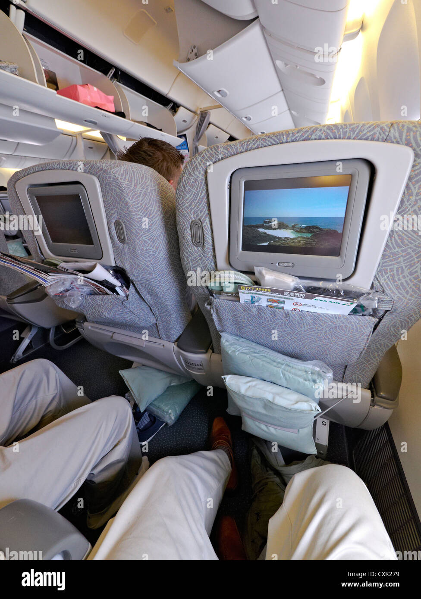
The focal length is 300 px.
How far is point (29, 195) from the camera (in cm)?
82.0
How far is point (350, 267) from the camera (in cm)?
57.4
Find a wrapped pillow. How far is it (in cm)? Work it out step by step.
Location: (271, 368)
Opposite edges: (221, 352), (330, 382)
Apparent size = √((330 − 221)² + (382 − 352)²) = 113 px
Actual size ≈ 26.6 cm
Depth = focal length × actual size / apparent size = 300 × 26.6 / 113 = 70.6 cm
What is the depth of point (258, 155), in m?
0.548
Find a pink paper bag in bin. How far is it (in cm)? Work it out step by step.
Location: (89, 96)
Opposite edges: (58, 90), (113, 104)
Apparent size = √((113 − 58)² + (104 − 90)²) = 57 px
Actual size ≈ 31.2 cm
Depth = focal length × actual size / apparent size = 300 × 31.2 / 57 = 164.2 cm
